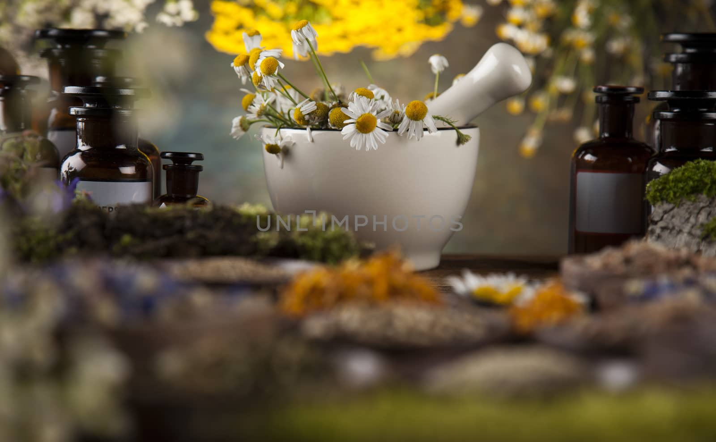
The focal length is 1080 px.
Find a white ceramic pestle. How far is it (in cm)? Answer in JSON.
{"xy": [485, 85], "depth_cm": 61.2}
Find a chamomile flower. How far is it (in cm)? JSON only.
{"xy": [492, 288], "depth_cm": 47.9}
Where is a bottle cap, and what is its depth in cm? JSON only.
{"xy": [78, 37], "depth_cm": 62.9}
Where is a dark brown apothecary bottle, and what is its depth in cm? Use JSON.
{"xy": [609, 177], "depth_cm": 59.3}
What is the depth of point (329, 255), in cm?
51.8
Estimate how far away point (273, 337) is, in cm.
40.5
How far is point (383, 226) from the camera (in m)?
0.592
